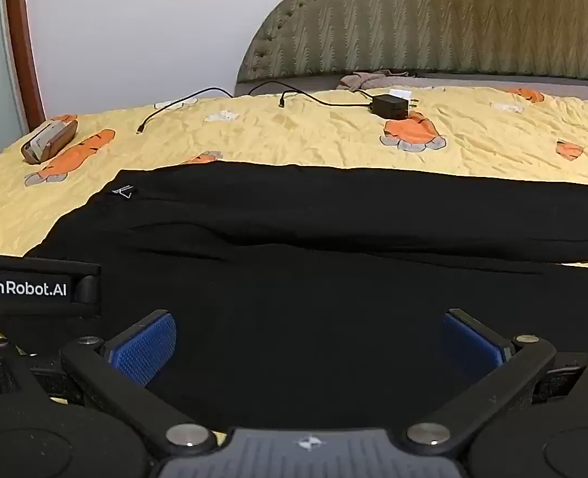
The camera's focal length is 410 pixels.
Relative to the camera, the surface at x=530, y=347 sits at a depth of 0.081m.
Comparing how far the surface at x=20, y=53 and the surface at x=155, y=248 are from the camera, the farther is the surface at x=20, y=53.
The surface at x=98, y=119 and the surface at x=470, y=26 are 1.125m apart.
